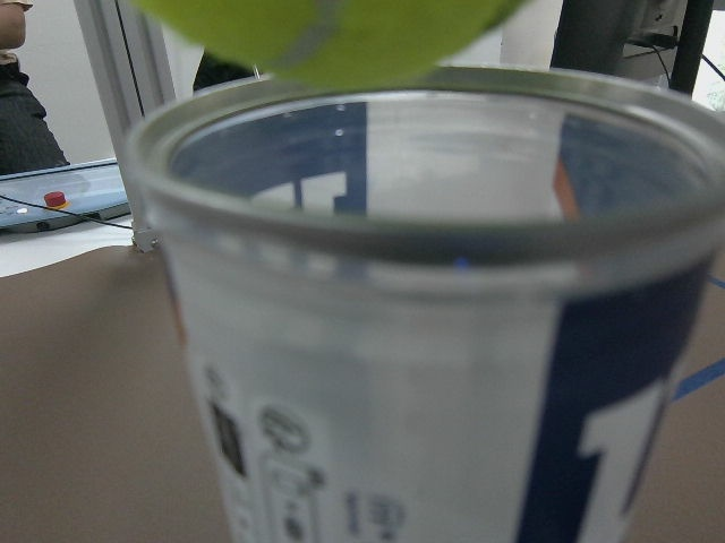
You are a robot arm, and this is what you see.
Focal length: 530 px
[request] Next, the distance between the spot at pixel (637, 76) and the spot at pixel (272, 19). In m, please. Format: JSON
[reply] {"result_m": 1.041}
[request] What depth would a depth sensor at the camera report for the spot at pixel (272, 19)? In m, please. Format: JSON
[reply] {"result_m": 0.148}
[request] How far from the camera would you say the spot at pixel (637, 76) is? In m, please. Format: JSON
[reply] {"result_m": 0.985}
[request] How far away from the viewer does the spot at pixel (370, 380) sit? In m, please. Format: JSON
[reply] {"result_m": 0.108}
[request] What distance separates the spot at pixel (566, 356) from the camera? In m, please. Format: JSON
[reply] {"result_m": 0.128}
